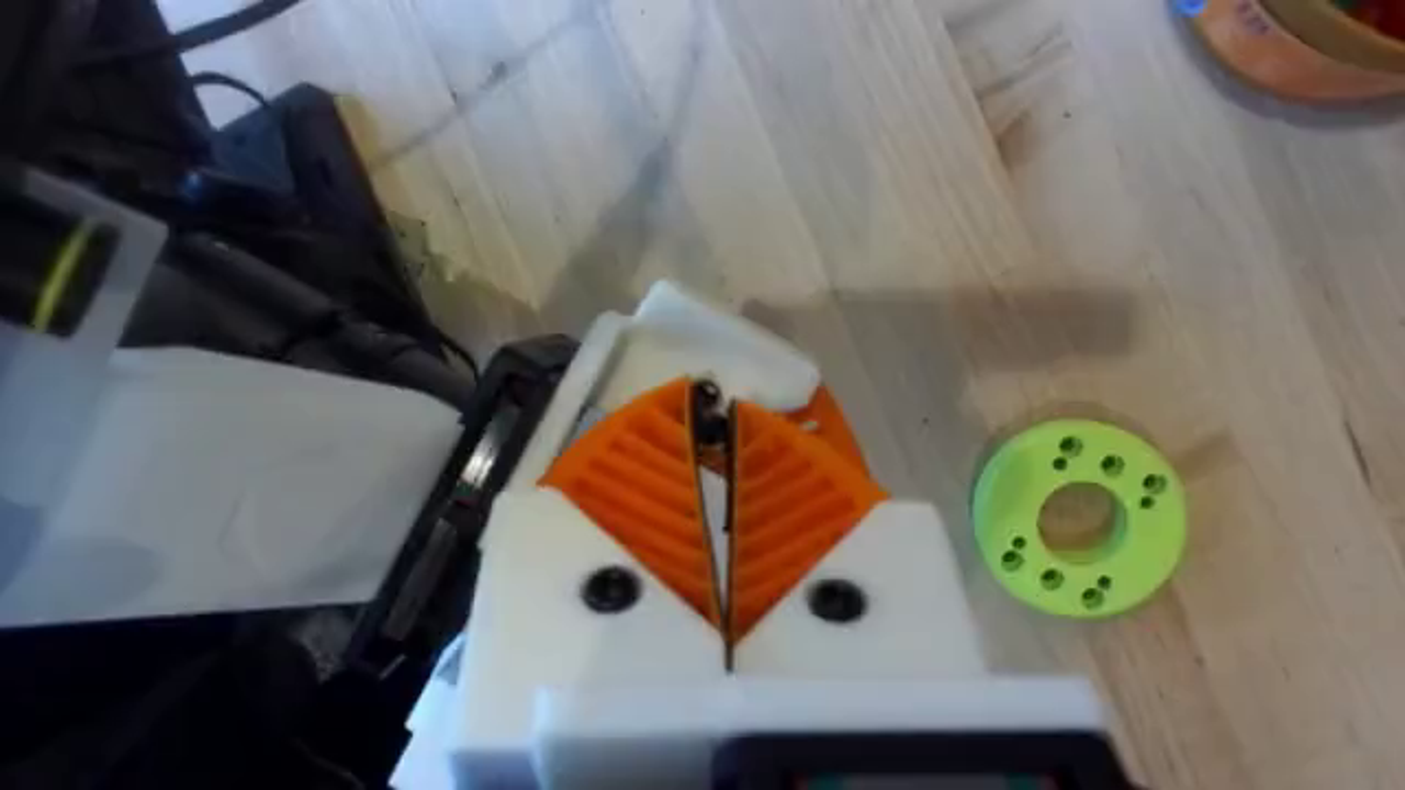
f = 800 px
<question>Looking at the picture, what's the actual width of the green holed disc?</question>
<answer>8.8 cm</answer>
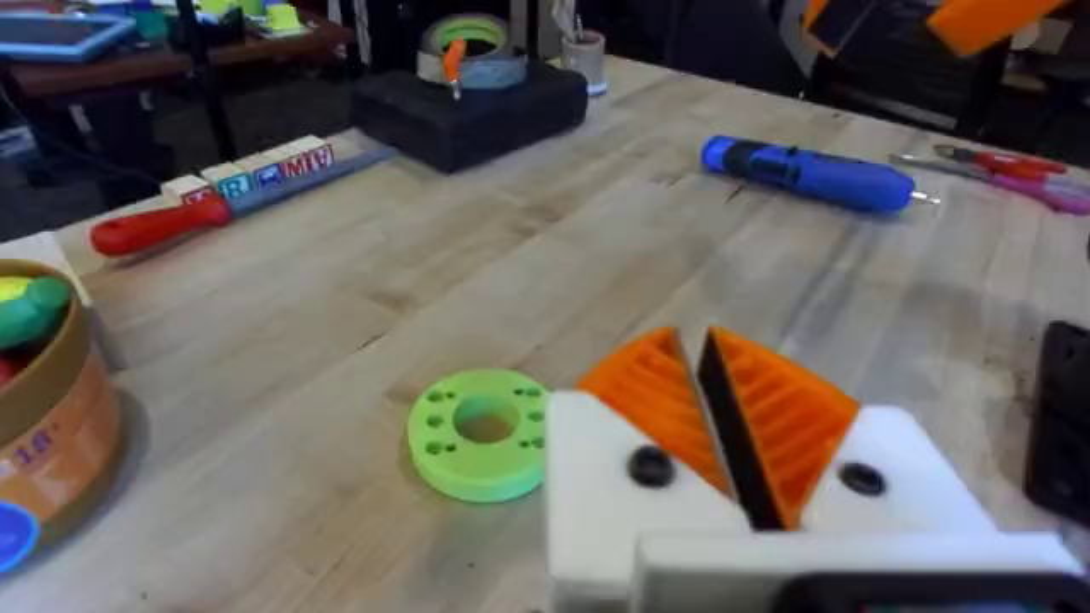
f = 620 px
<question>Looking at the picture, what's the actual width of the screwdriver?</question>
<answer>4.7 cm</answer>
